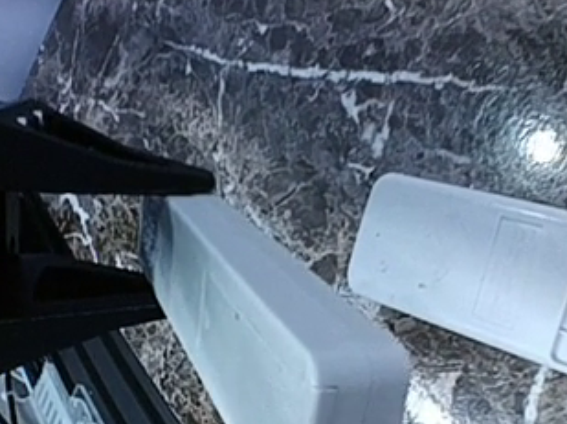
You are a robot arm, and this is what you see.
the spot at (555,219) or the spot at (375,206) farther away = The spot at (375,206).
viewer distance to the spot at (248,19) = 383 millimeters.
range the spot at (85,32) to the spot at (136,173) = 437 millimeters.
measured distance the spot at (134,156) to the spot at (555,219) = 145 millimeters.
distance camera to the spot at (134,156) = 198 millimeters.
the spot at (85,32) camera range = 562 millimeters.
d(the spot at (248,19), the spot at (375,206)) = 179 millimeters.
the spot at (136,173) depth (from camera) = 182 millimeters.
